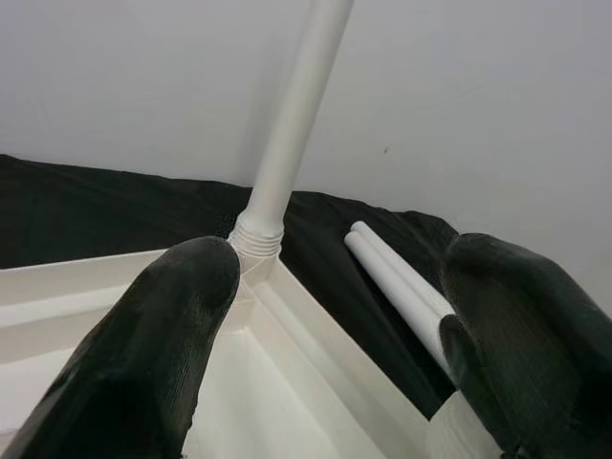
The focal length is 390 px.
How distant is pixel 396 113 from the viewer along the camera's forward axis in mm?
593

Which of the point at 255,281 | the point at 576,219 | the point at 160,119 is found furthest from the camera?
the point at 576,219

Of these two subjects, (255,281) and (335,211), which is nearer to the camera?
(255,281)

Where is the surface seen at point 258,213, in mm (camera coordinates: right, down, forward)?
(-40, -11, 308)

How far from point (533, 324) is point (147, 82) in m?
0.47

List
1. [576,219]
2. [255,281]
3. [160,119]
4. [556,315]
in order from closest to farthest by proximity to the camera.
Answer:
[556,315]
[255,281]
[160,119]
[576,219]

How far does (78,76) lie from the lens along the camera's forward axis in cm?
41.1

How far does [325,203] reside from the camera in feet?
2.06

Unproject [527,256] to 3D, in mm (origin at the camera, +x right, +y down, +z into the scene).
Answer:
(43, 6, 77)

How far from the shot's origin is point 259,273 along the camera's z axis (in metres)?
0.32

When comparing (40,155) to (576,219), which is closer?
(40,155)

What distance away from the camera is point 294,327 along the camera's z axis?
323 mm

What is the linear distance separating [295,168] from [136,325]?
248mm

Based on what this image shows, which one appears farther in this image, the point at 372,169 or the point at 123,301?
the point at 372,169

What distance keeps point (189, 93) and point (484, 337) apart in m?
0.46

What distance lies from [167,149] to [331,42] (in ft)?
0.96

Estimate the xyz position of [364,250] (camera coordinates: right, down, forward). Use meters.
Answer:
(0.073, 0.030, 0.525)

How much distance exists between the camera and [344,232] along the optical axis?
1.934 ft

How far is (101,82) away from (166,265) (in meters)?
0.43

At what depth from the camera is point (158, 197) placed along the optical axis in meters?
0.49

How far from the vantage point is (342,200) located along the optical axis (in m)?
0.65

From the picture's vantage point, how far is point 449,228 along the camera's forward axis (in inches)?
29.91

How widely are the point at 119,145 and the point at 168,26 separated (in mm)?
146
